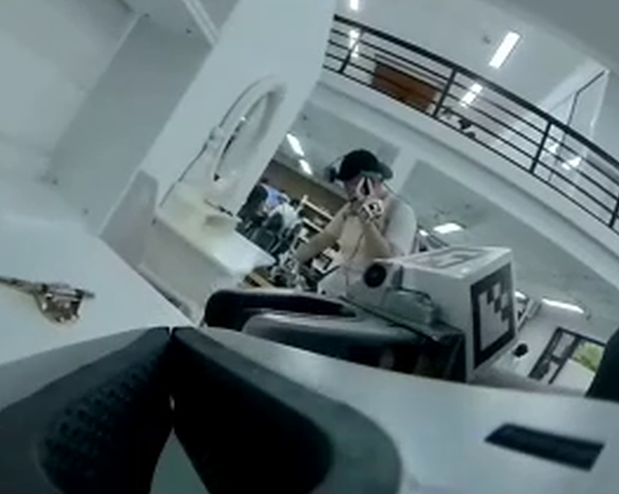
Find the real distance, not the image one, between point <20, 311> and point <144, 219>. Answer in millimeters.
It's about 1000 mm.
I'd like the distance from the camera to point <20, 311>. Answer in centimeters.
Its depth is about 34.6 cm.
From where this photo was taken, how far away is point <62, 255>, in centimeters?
It's about 52.8 cm away.
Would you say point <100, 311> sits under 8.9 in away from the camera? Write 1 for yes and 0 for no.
0
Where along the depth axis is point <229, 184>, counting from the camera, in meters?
Looks like 2.008 m.
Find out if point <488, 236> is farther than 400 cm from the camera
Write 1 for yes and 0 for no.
1
